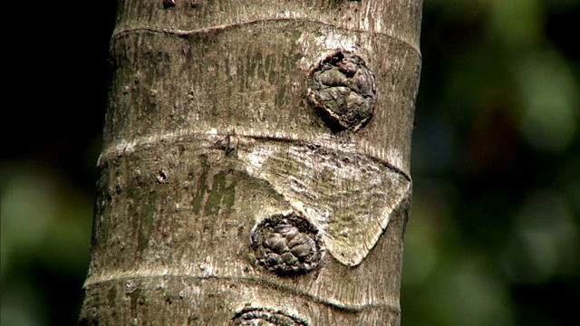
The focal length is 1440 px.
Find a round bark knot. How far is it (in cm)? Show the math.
Location: (343, 90)
Endpoints: (330, 52), (356, 130)
Apparent size = sqrt((356 - 330)^2 + (130 - 52)^2) = 82 px
Real size: about 3.1 cm
Depth = focal length * real size / apparent size = 1440 * 3.1 / 82 = 54.4 cm
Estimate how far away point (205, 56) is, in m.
0.539
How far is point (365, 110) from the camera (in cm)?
54.7
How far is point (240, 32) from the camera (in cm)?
53.9
